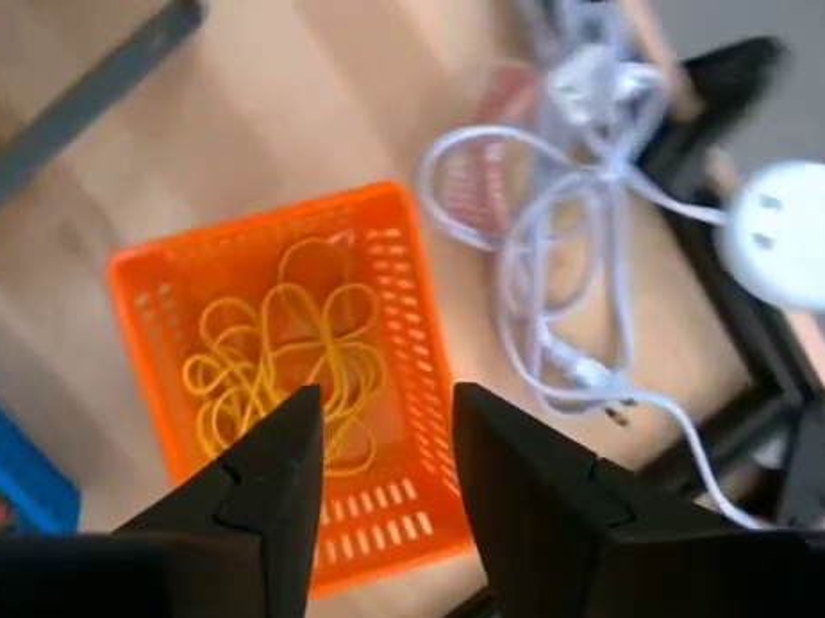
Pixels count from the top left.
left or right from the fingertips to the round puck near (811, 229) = Right
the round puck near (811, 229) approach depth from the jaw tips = 159 millimeters
